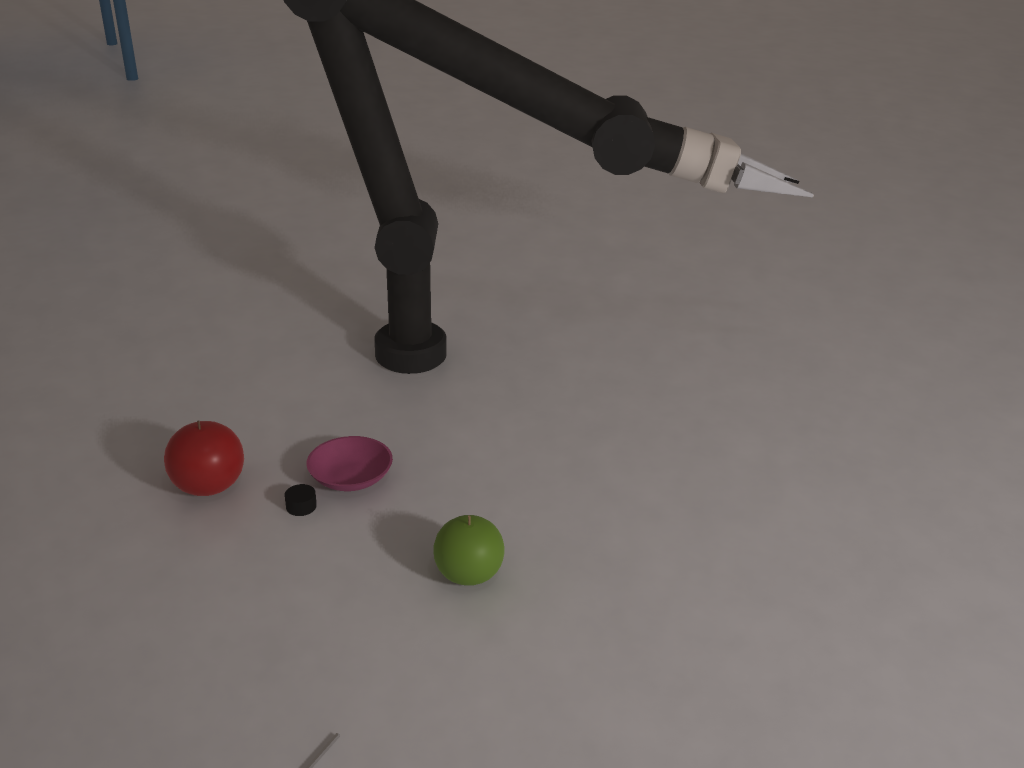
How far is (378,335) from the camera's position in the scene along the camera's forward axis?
1.38 metres

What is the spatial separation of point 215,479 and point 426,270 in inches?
15.45

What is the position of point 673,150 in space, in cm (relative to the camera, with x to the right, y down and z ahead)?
(19.3, -27.9, 122.0)

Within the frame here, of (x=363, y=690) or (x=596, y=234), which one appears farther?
(x=596, y=234)

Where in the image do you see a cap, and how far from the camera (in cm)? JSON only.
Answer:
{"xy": [300, 500], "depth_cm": 109.5}

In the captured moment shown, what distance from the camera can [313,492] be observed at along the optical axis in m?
1.11

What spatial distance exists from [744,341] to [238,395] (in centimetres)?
70.2

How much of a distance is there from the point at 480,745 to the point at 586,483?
38.0 cm

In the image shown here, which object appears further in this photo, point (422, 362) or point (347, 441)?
point (422, 362)

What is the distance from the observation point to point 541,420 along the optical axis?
127.2 cm

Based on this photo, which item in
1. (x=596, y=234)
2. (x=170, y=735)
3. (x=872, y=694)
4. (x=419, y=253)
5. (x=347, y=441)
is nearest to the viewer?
(x=170, y=735)

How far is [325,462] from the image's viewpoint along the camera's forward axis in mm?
1170

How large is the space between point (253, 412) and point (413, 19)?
50.7cm

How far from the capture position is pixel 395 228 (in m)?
1.26

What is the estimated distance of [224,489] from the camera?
1.11 meters

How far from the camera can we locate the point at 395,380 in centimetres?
134.5

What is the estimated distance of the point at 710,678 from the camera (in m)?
0.92

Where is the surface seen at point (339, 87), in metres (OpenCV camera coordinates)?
(-0.199, -0.343, 1.182)
